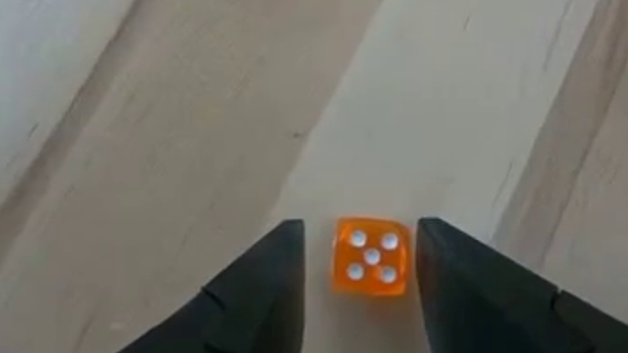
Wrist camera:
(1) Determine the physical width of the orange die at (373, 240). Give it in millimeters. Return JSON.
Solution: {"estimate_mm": 14}
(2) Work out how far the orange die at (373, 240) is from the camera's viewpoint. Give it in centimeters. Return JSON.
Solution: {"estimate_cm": 11}
